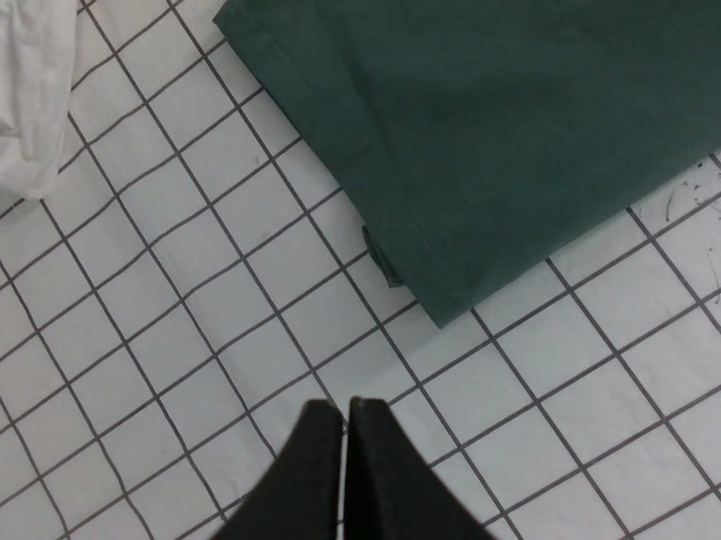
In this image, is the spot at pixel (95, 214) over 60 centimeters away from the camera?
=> no
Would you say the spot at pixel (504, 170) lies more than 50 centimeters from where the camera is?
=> no
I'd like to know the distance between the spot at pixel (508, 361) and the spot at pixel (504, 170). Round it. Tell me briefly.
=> Best guess: 10 centimeters.
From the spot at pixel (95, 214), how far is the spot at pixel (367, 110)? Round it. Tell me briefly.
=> Approximately 19 centimeters.
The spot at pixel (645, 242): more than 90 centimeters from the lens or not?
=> no
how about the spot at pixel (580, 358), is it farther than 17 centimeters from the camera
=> yes
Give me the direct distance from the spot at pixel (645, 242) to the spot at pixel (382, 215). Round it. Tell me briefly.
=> Just about 14 centimeters.
